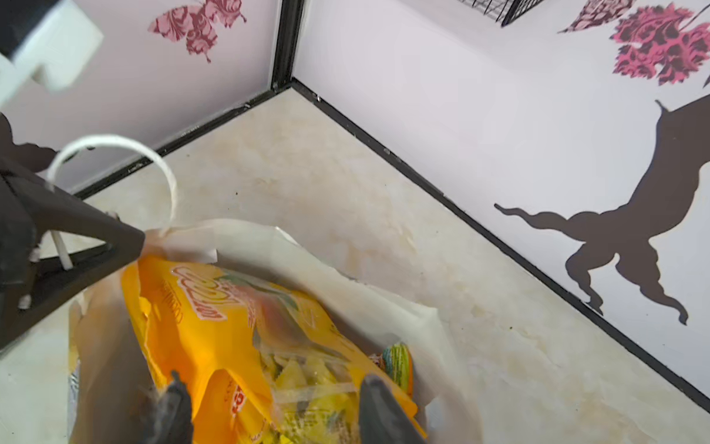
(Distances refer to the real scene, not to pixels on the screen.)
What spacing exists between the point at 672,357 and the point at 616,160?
0.273 m

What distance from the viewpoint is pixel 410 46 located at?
63.0cm

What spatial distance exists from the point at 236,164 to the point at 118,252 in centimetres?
44.1

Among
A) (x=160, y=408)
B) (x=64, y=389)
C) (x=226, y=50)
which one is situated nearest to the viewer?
(x=160, y=408)

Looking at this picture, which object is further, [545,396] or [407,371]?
[545,396]

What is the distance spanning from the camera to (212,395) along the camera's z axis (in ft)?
0.596

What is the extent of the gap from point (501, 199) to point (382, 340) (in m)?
0.451

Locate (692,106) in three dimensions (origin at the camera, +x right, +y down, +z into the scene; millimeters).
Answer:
(356, -122, 504)

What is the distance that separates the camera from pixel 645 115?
530 mm

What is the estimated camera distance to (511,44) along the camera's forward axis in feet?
1.832

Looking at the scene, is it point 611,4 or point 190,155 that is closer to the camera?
point 611,4

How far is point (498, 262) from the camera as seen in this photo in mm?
660

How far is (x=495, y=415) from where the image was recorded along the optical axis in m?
0.527

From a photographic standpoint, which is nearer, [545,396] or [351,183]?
[545,396]

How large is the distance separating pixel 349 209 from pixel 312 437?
45.0cm

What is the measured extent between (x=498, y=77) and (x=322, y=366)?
1.648 feet

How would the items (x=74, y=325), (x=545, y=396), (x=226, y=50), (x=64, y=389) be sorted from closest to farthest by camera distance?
(x=74, y=325) < (x=64, y=389) < (x=545, y=396) < (x=226, y=50)

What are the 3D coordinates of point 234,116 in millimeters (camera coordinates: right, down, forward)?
(-220, -180, 676)

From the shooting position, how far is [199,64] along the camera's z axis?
24.00 inches

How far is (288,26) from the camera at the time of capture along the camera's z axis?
70.3 cm

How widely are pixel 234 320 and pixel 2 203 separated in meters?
0.118

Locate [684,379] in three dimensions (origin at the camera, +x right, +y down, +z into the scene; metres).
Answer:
(0.426, 0.190, 0.664)

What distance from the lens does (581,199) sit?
24.48 inches
